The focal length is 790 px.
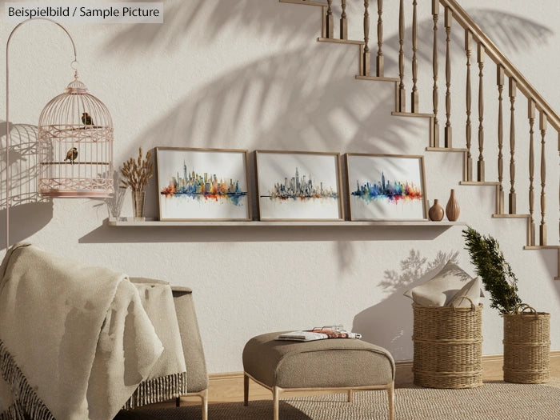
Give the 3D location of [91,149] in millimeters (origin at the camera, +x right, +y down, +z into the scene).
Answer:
(-1099, -355, 4582)

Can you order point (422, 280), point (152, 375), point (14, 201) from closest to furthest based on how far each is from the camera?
1. point (152, 375)
2. point (14, 201)
3. point (422, 280)

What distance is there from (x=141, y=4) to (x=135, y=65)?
1.20 feet

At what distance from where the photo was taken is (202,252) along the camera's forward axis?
4.76 meters

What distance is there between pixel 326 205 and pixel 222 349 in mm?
1111

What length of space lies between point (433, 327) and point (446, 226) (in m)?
0.80

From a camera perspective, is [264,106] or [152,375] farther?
[264,106]

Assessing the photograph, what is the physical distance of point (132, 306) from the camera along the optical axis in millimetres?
3428

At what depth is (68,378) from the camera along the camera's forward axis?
132 inches

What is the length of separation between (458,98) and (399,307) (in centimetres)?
156

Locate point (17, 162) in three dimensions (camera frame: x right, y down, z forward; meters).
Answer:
(-1.48, -0.27, 4.43)

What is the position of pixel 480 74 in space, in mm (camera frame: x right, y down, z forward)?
(1364, -926, 5344)

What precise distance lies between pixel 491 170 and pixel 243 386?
7.72 feet

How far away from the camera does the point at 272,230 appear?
492 centimetres

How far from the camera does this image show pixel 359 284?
16.7 feet

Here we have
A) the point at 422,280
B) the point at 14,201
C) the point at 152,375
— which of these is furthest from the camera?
the point at 422,280

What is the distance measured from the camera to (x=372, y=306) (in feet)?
16.8

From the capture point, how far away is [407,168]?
525cm

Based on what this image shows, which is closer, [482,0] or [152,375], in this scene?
[152,375]

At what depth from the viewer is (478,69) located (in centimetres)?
568

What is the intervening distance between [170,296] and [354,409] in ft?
4.63

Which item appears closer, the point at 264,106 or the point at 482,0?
the point at 264,106

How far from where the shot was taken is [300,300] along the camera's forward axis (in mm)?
4957
